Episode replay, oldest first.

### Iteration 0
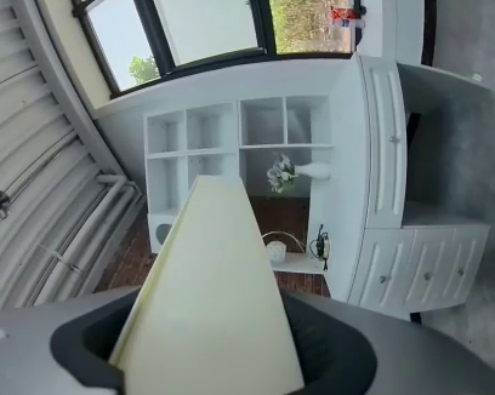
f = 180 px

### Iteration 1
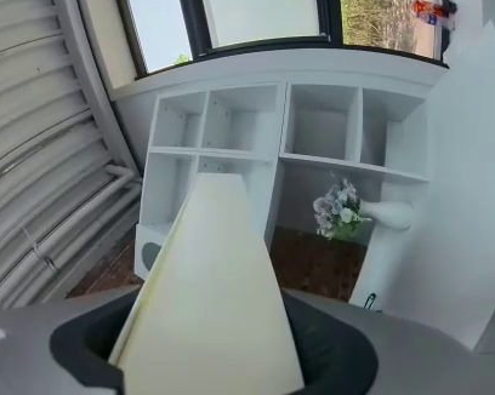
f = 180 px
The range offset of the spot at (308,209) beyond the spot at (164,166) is 291 mm.
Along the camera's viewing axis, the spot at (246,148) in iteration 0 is 952 mm out.
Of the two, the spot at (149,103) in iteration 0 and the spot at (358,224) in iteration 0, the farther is the spot at (149,103) in iteration 0.
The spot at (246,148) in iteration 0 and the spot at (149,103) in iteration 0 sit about 861 mm from each other.
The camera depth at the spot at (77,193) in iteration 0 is 1279 mm.
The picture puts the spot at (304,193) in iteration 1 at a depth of 1127 mm.
